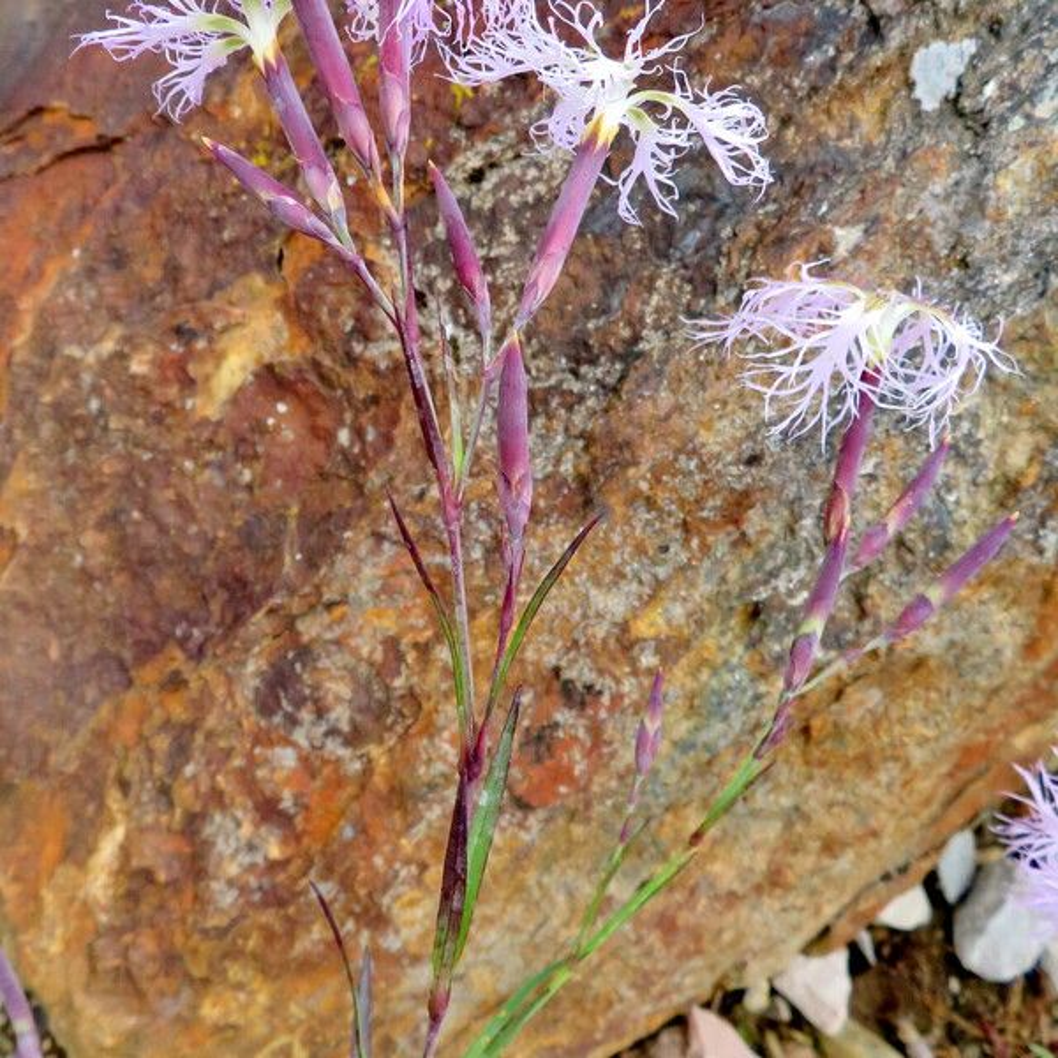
**Question:** Of the two, the weathered stone at 819,988 and the purple flower bud at 565,219, which is closest to the camera?
**Answer:** The purple flower bud is in front.

**Question:** Is the small stone at 998,928 less than 14 centimeters from the camera? Answer yes or no.
**Answer:** No.

**Question:** Looking at this photo, what's the depth of the narrow green leaf at 487,822? Give it in cm.
**Answer:** Looks like 21.2 centimeters.

